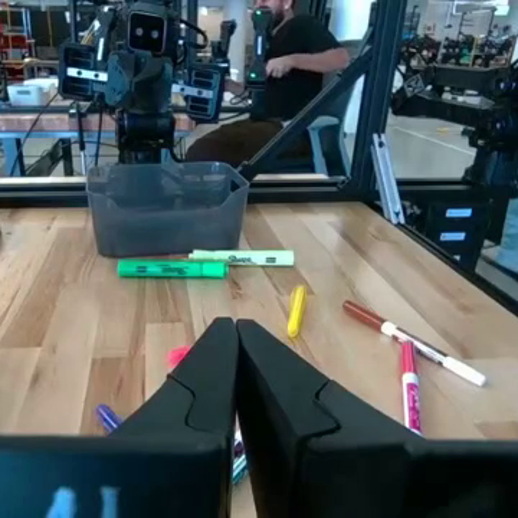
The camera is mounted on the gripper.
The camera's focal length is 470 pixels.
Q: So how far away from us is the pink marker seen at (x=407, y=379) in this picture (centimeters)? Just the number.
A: 34.7
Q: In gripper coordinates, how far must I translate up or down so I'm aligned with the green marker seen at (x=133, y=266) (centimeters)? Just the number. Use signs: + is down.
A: 12.5
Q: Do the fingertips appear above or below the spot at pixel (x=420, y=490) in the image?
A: above
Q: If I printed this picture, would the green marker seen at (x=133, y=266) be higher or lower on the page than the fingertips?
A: higher
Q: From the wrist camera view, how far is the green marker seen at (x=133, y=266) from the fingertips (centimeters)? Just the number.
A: 41.6
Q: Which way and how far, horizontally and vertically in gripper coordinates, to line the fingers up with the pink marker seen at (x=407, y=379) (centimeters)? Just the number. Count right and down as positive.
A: (14.5, 14.5)
